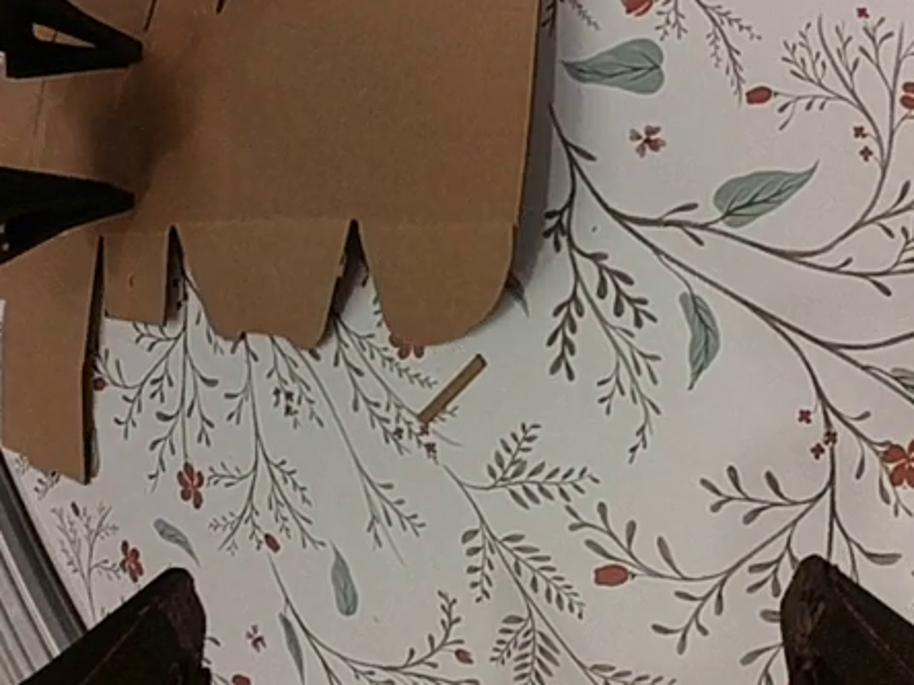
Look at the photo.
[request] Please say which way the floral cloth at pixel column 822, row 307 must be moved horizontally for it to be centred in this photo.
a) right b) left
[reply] b)
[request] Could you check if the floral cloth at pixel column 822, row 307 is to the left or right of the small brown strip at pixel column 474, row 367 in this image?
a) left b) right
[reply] b)
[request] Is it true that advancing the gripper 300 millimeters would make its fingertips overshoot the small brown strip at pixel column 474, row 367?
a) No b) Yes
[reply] b)
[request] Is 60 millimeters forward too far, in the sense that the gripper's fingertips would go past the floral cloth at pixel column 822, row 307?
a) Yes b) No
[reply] b)
